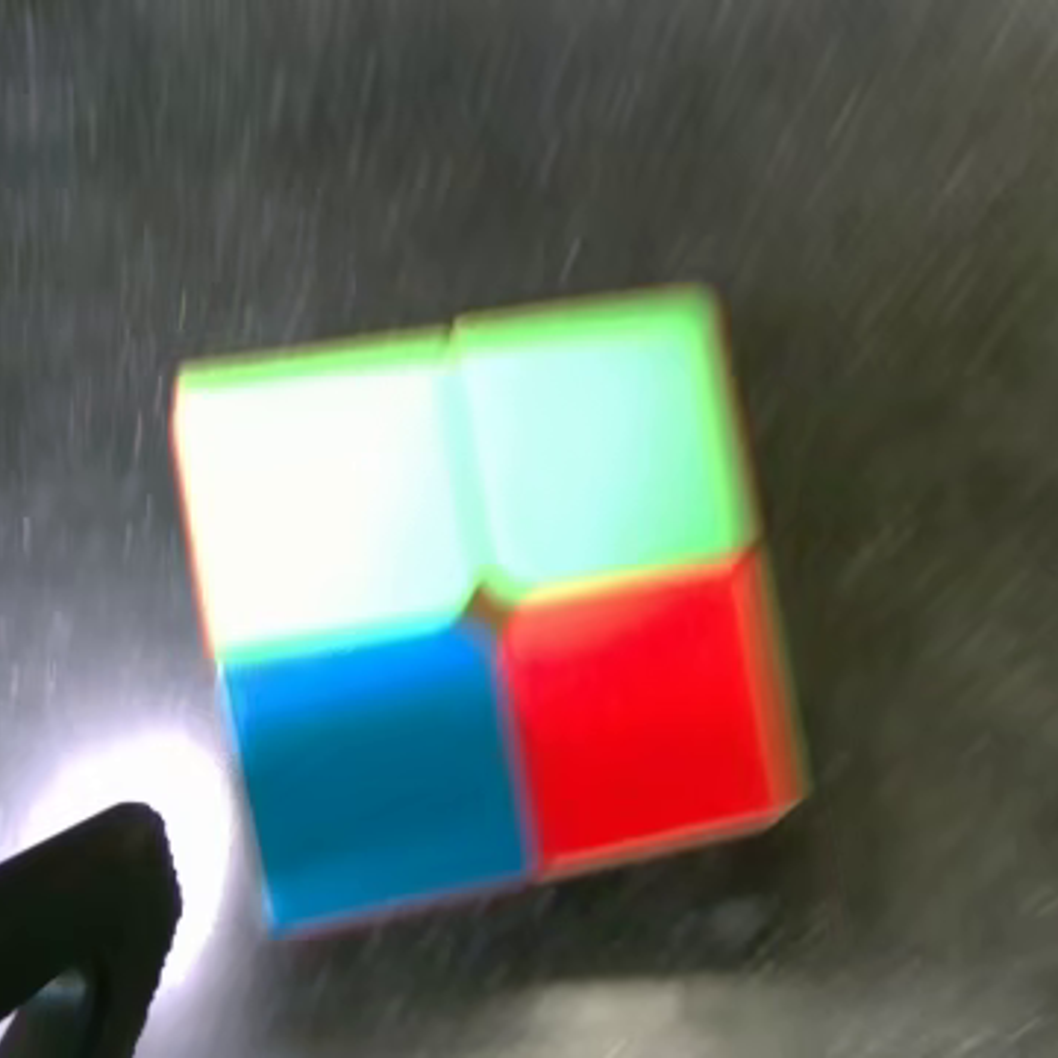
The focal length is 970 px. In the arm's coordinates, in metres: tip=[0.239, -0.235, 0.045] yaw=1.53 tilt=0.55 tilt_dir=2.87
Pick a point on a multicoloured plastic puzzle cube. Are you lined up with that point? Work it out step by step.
Multicoloured plastic puzzle cube: pixel (477, 589)
Going straight down, the gripper lands at: (635, 833)
Offset right in the image ≈ -0.017 m
Offset up in the image ≈ 0.024 m
Image right, in the arm's axes = (cos(yaw), sin(yaw)) = (cos(1.53), sin(1.53)) = (0.041, 0.999)
Image up, in the arm's axes = (-sin(yaw), cos(yaw)) = (-0.999, 0.041)
Move = offset right × image right + offset up × image up = -0.017 × (0.041, 0.999) + 0.024 × (-0.999, 0.041) = (-0.025, -0.016) m
Target = tip + move = (0.239, -0.235) + (-0.025, -0.016) = (0.214, -0.251) m
Distance to move = √((-0.025)² + (-0.016)²) = 0.030 m
Lined up (within 0.02 m)? 0.030 ≥ 0.02, so no
